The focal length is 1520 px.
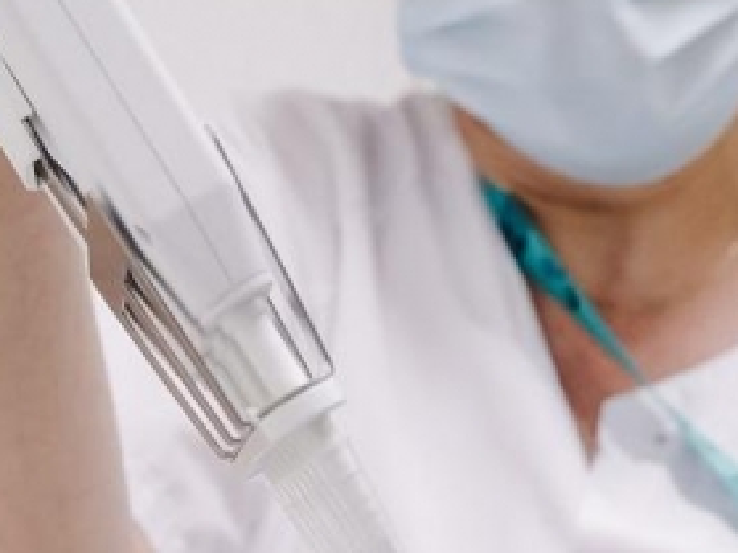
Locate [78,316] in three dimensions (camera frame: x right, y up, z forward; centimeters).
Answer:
(-10, -1, 53)

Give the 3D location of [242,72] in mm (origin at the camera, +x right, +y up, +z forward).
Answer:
(-68, 109, 803)

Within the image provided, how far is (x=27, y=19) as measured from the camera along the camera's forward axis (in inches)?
12.7

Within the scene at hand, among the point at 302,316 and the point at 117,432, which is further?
the point at 117,432

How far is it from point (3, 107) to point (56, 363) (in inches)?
8.2

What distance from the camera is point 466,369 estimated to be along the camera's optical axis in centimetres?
74

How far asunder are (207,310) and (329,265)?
418 mm

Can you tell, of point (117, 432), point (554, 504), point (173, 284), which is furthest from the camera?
point (554, 504)

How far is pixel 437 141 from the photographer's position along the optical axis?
82 cm

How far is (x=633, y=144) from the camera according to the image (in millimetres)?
753

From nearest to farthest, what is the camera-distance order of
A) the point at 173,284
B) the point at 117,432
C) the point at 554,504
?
1. the point at 173,284
2. the point at 117,432
3. the point at 554,504

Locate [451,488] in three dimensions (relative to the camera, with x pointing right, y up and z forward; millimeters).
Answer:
(38, -98, 717)

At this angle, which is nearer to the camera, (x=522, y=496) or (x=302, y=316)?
(x=302, y=316)

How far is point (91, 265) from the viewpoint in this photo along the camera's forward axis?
0.36m

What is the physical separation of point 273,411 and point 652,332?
1.49ft

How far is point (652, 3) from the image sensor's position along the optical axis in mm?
750

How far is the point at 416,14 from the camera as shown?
778 mm

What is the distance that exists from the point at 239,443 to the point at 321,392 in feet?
0.09

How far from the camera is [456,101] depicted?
31.7 inches

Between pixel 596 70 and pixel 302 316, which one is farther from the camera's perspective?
pixel 596 70

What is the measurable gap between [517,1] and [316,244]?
0.51 ft

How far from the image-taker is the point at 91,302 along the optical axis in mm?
523
